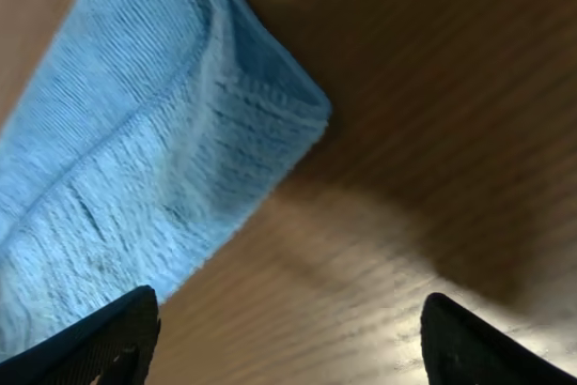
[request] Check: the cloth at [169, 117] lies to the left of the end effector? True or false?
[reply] true
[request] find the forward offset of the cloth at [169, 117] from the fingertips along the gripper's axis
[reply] 0.069 meters.
